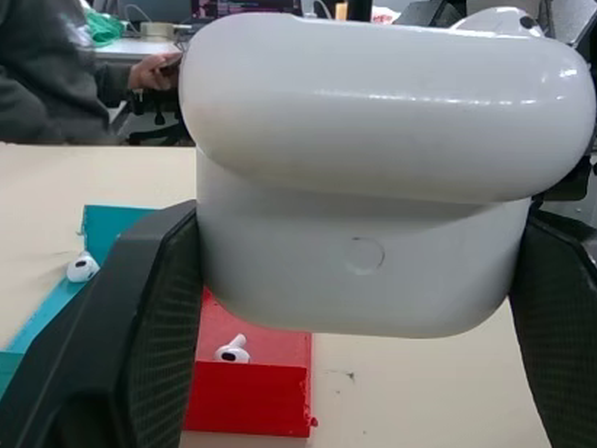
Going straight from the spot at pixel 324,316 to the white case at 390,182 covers 1 in.
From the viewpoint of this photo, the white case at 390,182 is 3 in away.
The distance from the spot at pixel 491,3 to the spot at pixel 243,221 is 4 in.
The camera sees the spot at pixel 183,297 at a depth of 3 in.
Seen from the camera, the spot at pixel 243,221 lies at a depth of 3 in.
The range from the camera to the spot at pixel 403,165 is 3 in.
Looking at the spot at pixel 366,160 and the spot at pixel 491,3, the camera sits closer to the spot at pixel 366,160.
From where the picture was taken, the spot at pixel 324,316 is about 4 in away.
